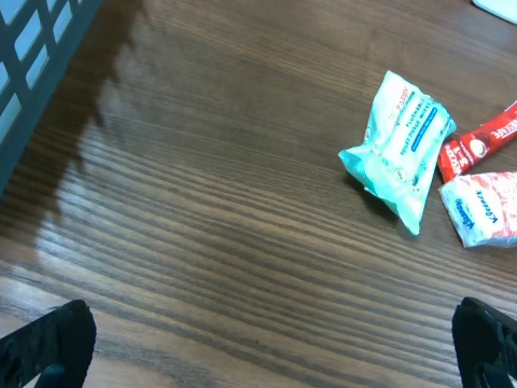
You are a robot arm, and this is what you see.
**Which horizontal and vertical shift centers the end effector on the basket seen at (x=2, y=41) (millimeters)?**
119 mm left, 66 mm up

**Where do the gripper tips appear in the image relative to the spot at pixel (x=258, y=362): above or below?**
Above

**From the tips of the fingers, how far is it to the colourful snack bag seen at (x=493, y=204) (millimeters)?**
About 245 mm

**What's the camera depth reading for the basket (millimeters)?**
About 152 mm

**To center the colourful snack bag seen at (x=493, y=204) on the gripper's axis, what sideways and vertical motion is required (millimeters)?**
170 mm right, 53 mm down

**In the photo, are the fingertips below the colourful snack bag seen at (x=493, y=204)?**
Yes

